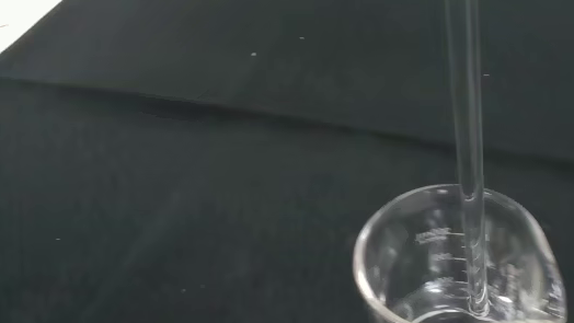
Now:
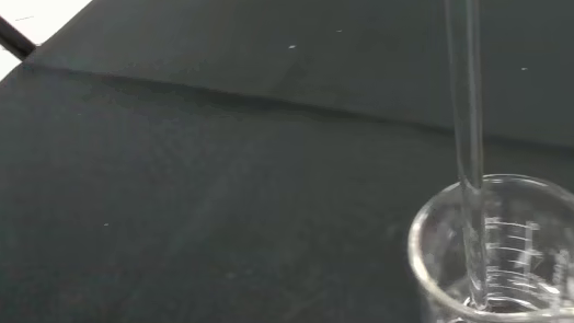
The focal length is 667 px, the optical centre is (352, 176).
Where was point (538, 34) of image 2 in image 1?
[499, 39]
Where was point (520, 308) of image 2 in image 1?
[474, 320]
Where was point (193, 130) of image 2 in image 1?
[149, 142]
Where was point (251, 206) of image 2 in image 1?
[207, 219]
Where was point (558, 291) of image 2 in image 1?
[511, 302]
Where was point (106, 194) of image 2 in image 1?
[59, 209]
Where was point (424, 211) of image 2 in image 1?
[370, 225]
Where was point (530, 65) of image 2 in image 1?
[491, 70]
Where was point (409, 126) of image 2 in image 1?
[369, 134]
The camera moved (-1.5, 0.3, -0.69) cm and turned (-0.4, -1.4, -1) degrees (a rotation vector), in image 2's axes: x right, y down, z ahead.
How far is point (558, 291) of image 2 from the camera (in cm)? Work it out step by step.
In image 1: (511, 302)
Lens distortion: small
Corrected for the turn = (511, 302) rotated by (0.4, 1.4, 1) degrees = (526, 301)
Disparity in x = 526 − 558 = -32 px
Pixels from centre = 526 − 352 = 174 px
Depth = (focal length × move right − pixels from centre × move ahead) / disparity = (667 × (-1.5) − 174 × (-0.69)) / (-32) = (-1000.5 − (-120.06)) / (-32) = -880.44 / (-32) = 27.5 cm
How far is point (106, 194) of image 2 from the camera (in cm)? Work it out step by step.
In image 1: (59, 209)
Lens distortion: small
Corrected for the turn = (59, 209) rotated by (0.4, 1.4, 1) degrees = (78, 199)
Disparity in x = 78 − 106 = -28 px
Pixels from centre = 78 − 352 = -274 px
Depth = (focal length × move right − pixels from centre × move ahead) / disparity = (667 × (-1.5) − (-274) × (-0.69)) / (-28) = (-1000.5 − 189.06) / (-28) = -1189.56 / (-28) = 42.5 cm
